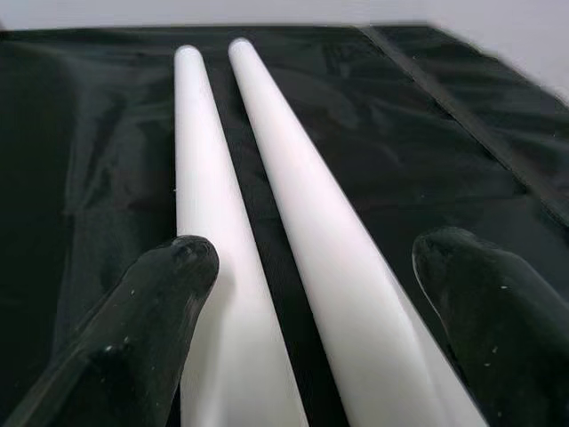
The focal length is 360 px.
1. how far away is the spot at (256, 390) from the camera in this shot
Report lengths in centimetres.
~10.0 centimetres.
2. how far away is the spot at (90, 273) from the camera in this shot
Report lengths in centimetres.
~15.3 centimetres.
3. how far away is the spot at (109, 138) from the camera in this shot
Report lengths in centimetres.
~22.5 centimetres.
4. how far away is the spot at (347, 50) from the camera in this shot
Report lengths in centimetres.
~37.2 centimetres.
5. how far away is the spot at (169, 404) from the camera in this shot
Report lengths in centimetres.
~7.4 centimetres.
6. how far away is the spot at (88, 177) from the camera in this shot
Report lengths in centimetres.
~19.7 centimetres.
